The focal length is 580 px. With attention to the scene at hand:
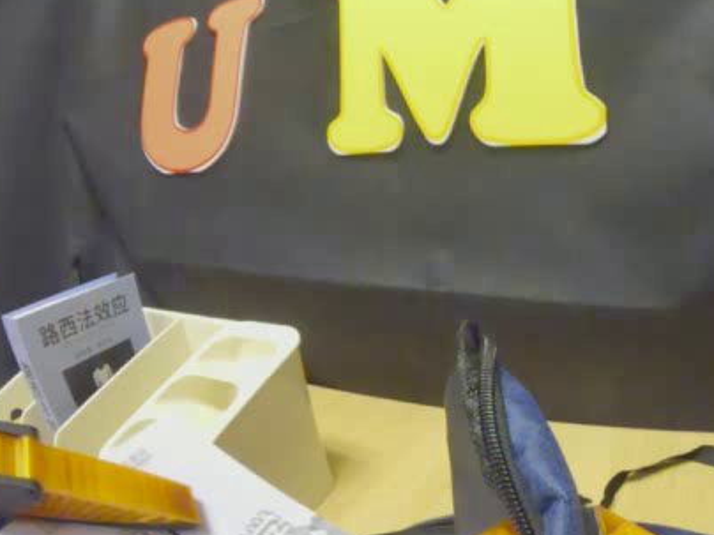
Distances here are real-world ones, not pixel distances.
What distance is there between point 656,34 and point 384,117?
1.058 ft

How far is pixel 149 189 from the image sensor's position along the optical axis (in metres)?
0.989

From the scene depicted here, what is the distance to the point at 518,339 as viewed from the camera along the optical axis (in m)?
0.607

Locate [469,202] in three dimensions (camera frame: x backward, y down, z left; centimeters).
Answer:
(-60.9, -8.1, -11.8)

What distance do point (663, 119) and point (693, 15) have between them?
0.397 feet

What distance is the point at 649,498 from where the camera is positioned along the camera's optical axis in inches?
17.90

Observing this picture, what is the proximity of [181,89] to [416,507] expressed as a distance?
0.795 metres

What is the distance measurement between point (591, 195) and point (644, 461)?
32.0cm

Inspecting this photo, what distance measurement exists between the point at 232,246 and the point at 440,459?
466mm

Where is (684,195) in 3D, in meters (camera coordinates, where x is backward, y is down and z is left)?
(-0.460, -0.080, -0.290)

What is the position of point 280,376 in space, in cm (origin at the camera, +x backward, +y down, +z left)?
(-50.2, 10.5, 7.1)

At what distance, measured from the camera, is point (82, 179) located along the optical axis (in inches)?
45.38

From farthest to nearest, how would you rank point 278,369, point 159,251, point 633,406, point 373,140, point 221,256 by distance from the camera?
point 159,251 → point 221,256 → point 373,140 → point 633,406 → point 278,369

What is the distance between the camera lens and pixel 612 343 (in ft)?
1.789

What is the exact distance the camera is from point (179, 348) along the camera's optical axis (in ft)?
1.978

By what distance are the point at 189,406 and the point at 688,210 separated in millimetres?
499

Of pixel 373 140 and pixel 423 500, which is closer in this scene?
pixel 423 500

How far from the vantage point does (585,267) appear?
538mm

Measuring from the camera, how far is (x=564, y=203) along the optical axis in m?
0.541

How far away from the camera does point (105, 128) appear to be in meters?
1.072

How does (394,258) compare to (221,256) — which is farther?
(221,256)

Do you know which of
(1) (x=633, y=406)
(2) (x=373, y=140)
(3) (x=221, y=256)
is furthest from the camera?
(3) (x=221, y=256)

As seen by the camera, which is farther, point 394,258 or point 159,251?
point 159,251
